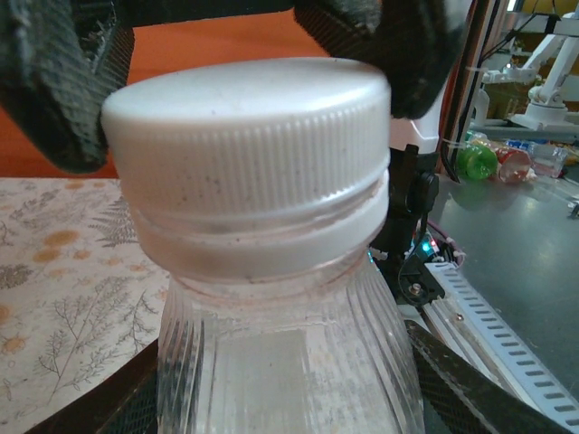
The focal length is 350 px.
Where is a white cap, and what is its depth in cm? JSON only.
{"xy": [233, 153], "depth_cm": 5.3}
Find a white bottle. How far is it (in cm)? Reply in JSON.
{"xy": [251, 163], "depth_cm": 5.4}
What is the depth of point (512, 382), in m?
0.298
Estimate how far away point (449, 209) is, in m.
0.609
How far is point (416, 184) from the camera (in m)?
0.379
